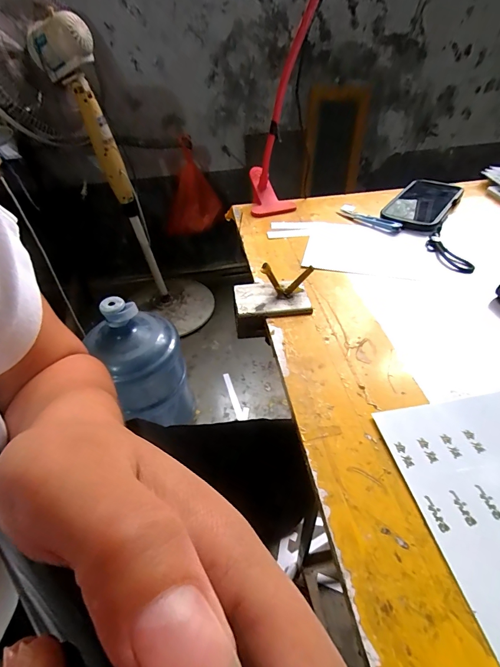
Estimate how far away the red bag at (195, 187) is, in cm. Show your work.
Edge pixels: (188, 135), (172, 235)
Actual span parallel to the image plane ~ 41.2 cm
Span in the image = sqrt((188 - 172)**2 + (235 - 135)**2) = 101 px
Focal length ~ 350 px
Depth = focal length * actual span / span in the image = 350 * 41.2 / 101 = 142.8 cm
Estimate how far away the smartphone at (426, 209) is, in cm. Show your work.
Edge pixels: (380, 215), (463, 190)
Actual span parallel to the image plane ~ 13.6 cm
Span in the image = sqrt((463 - 380)**2 + (215 - 190)**2) = 87 px
Depth = focal length * actual span / span in the image = 350 * 13.6 / 87 = 54.7 cm
